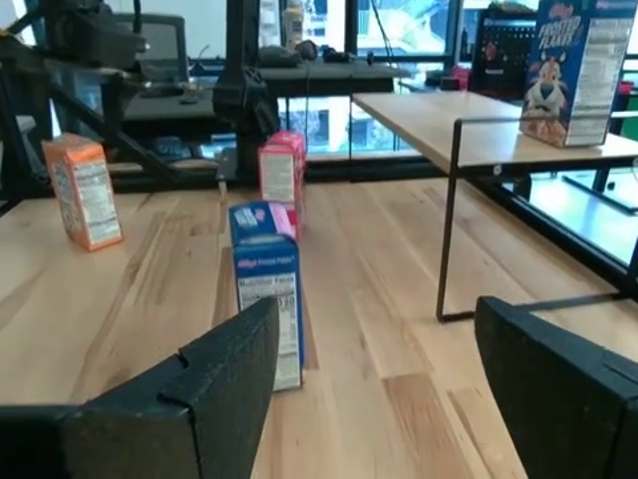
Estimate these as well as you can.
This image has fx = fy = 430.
**When the orange box seen at (75, 157) is moved to the blue cereal box seen at (580, 44), does it go right or left in the photo?**
right

**Considering only the image's vertical axis, to reach the pink box seen at (285, 148), which way does the blue cereal box seen at (580, 44) need to move?**
down

**For the pink box seen at (285, 148) to reach the location of the orange box seen at (75, 157), what distances along the camera's left/right, up/down and forward/back are needed? Use cm. Use signs: + is left and down and forward.**
(23.1, 1.0, -0.5)

**Estimate the width of the orange box seen at (75, 157): is it above 10cm? True or false?**
False.

